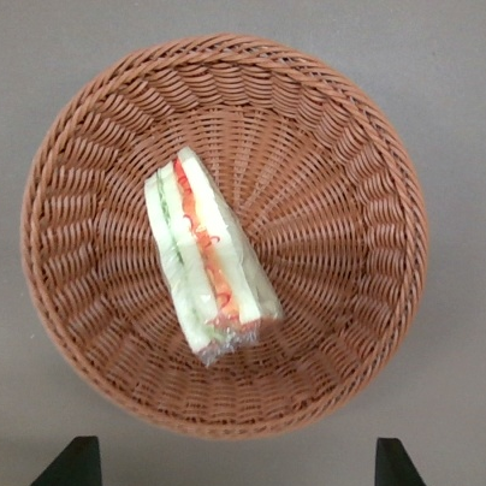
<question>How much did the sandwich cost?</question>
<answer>I can't tell the sandwich's price from this photo.</answer>
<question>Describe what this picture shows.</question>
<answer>A wrapped sandwich lies in a round, reddish-brown woven basket on a plain grey surface, with two dark gripper tips at the bottom edge of the view.</answer>
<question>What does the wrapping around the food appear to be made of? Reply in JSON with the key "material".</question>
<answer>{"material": "clear plastic"}</answer>
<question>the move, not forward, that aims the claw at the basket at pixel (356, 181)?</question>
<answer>The move is 3 in to the right and 4 in up.</answer>
